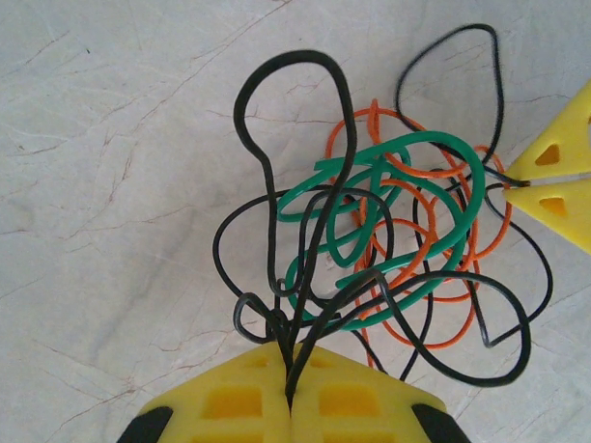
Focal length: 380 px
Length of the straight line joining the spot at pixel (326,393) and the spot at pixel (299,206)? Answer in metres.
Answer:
0.081 metres
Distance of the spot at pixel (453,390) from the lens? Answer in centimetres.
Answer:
17.1 centimetres
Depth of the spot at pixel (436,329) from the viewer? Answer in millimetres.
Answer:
164 millimetres
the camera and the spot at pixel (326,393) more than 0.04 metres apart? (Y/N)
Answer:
Y
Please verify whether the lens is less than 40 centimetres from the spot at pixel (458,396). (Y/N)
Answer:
Y
